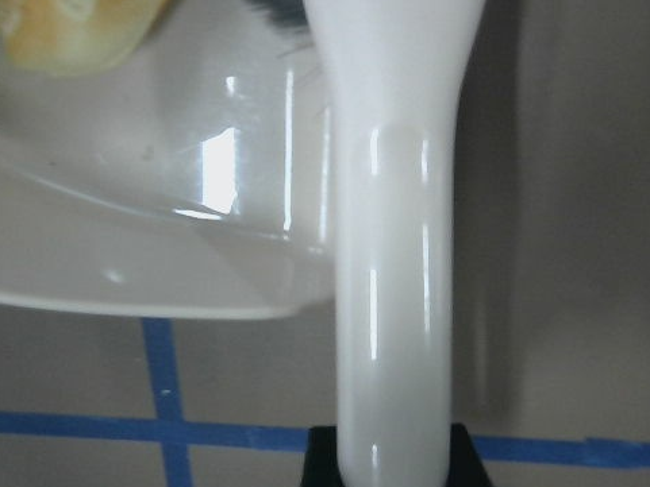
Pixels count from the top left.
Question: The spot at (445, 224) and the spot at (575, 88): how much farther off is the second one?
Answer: About 3.8 cm.

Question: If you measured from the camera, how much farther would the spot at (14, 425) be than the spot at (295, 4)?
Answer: About 8.0 cm.

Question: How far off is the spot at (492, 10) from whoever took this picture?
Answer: About 15.2 cm.

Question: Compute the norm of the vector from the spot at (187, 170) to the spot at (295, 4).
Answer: About 5.3 cm.

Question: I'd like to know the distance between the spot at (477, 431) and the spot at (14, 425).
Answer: About 16.6 cm.

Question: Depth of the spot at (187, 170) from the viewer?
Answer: About 17.2 cm.

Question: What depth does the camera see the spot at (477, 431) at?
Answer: About 20.0 cm.

